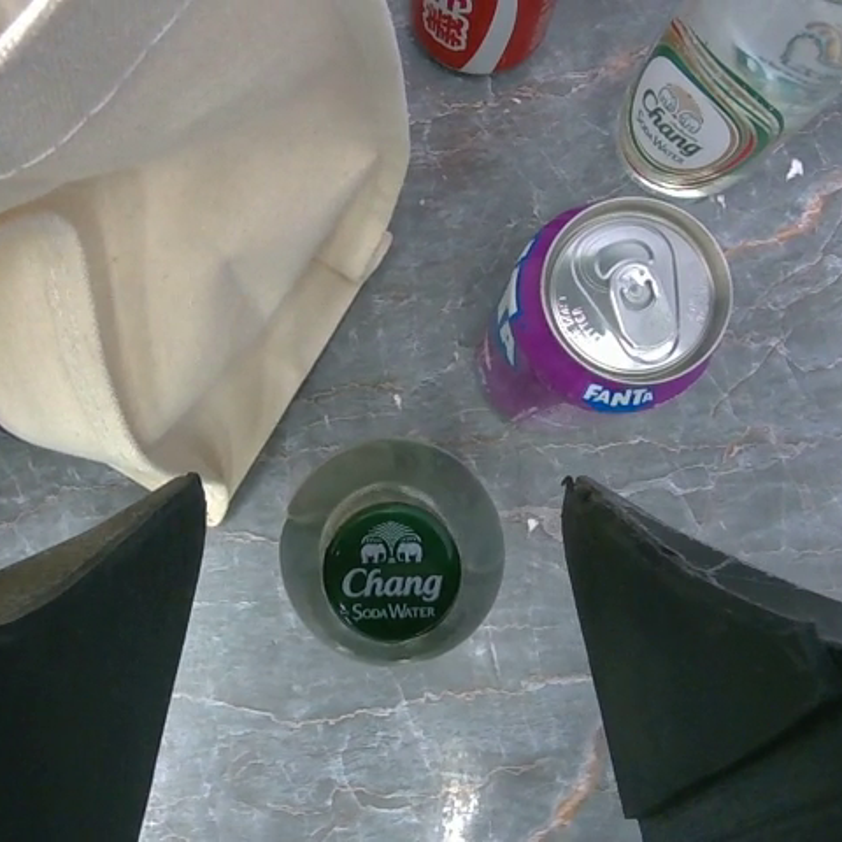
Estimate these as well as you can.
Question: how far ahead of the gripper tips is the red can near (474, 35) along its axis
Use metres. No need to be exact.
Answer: Along the tool axis, the red can near (474, 35) sits beyond the tool tip by 0.22 meters.

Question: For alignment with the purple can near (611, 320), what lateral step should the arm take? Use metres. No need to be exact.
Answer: Seen from the wrist camera, the purple can near (611, 320) is offset from the fingertips by 0.06 meters right.

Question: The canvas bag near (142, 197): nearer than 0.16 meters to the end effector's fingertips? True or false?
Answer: True

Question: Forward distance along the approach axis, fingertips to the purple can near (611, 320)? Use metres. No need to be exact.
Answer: Along the gripper's pointing direction, the purple can near (611, 320) lies ahead of the fingertips by 0.06 meters.

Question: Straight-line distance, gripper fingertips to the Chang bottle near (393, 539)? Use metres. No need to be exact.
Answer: The distance from the fingertips to the Chang bottle near (393, 539) is 0.02 meters.

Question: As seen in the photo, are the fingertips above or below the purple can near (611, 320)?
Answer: The fingertips appear below the purple can near (611, 320) in the photo.

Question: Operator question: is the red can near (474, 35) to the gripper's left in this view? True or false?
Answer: False

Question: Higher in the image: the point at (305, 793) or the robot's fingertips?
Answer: In the image, the robot's fingertips appear higher than the point at (305, 793).

